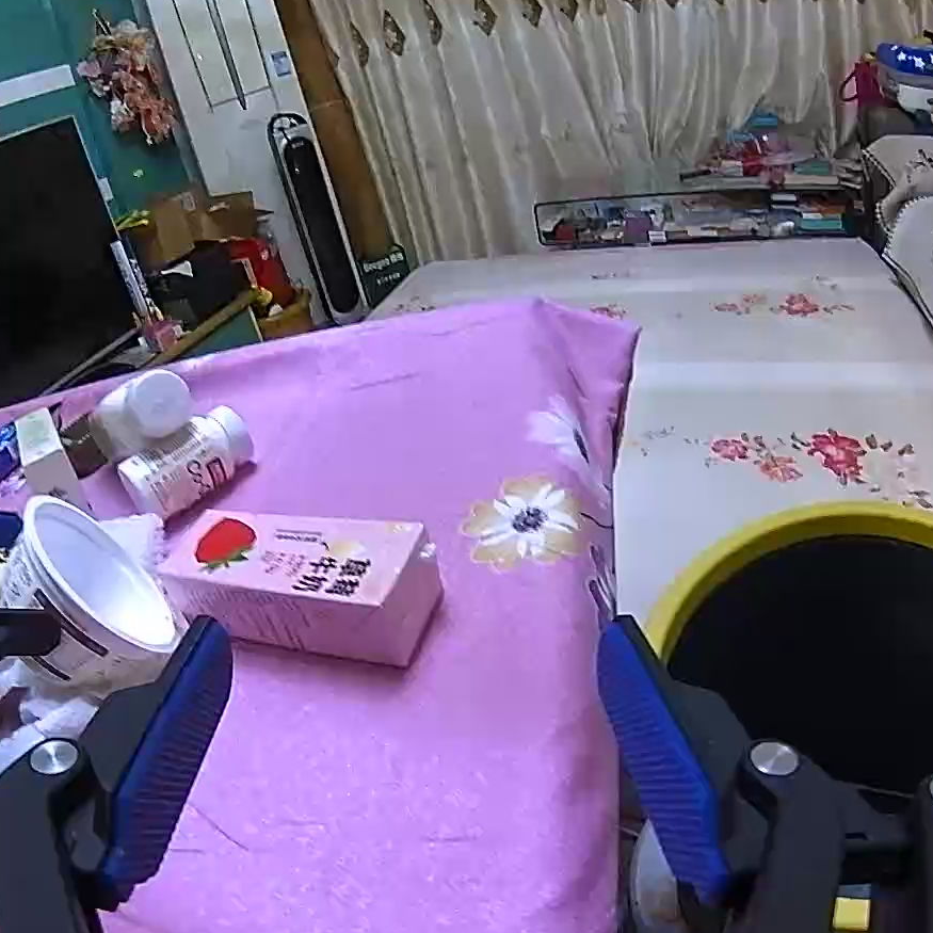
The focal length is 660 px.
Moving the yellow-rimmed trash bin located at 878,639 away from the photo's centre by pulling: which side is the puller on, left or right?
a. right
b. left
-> a.
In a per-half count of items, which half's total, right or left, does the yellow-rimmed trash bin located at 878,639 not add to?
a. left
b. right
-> a.
